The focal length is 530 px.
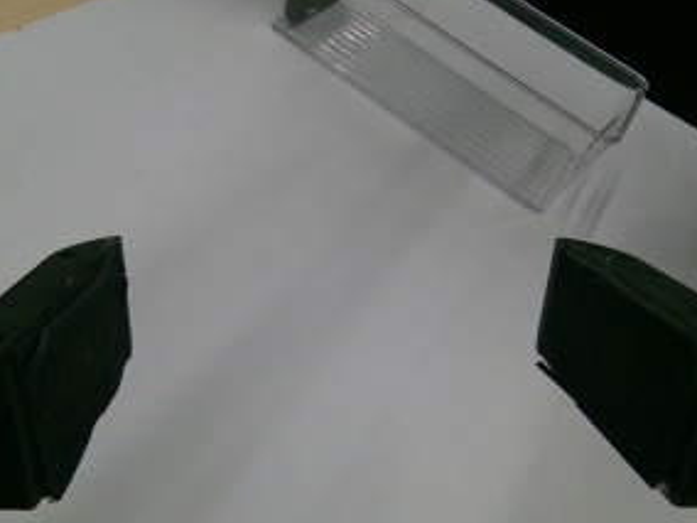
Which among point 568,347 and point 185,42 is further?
point 185,42

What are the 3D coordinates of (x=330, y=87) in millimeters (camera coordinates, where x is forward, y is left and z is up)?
(400, 15, 130)

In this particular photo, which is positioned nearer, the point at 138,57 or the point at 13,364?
the point at 13,364

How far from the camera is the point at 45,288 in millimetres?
75

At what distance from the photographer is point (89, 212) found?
277 millimetres

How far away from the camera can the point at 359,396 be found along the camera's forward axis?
27.0 cm

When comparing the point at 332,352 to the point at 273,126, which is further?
the point at 273,126

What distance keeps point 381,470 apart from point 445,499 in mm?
34

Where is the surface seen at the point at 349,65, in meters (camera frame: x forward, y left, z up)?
(0.418, 0.000, 0.153)

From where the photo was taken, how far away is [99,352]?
3.21 inches

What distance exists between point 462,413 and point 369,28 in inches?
12.92

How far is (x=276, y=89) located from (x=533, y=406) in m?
0.266

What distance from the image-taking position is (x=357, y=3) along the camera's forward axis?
0.457 meters

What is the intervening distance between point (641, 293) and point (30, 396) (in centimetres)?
8.6

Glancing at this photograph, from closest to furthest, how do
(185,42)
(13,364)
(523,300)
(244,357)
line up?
1. (13,364)
2. (244,357)
3. (523,300)
4. (185,42)

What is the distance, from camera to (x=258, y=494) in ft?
0.750

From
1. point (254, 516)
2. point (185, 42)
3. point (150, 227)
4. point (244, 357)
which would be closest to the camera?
point (254, 516)

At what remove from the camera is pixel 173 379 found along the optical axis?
24.4cm

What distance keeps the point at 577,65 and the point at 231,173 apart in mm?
272

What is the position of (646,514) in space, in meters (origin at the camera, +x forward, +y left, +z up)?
(0.287, -0.153, -0.131)

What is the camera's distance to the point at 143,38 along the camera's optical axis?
0.366 meters

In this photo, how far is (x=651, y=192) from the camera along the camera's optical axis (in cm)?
45.2
